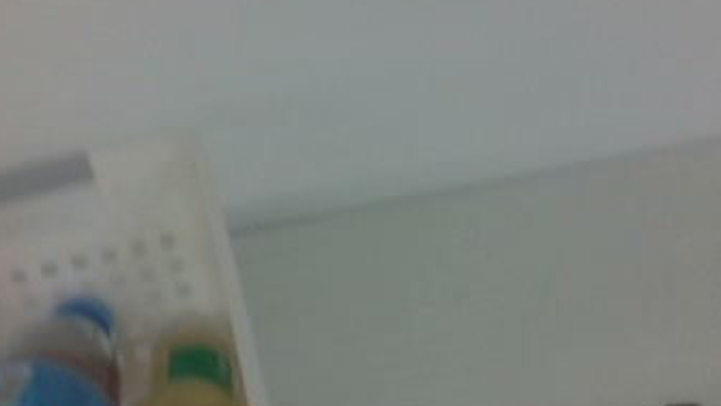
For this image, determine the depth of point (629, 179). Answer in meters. 0.643
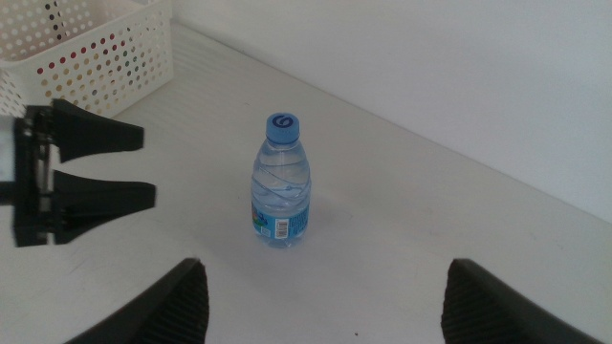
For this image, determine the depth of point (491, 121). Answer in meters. 0.596
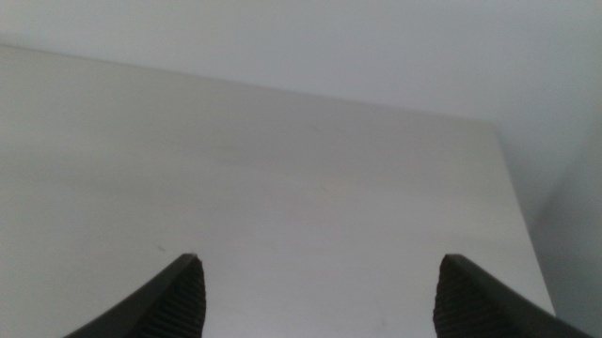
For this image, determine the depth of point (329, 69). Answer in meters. 0.641
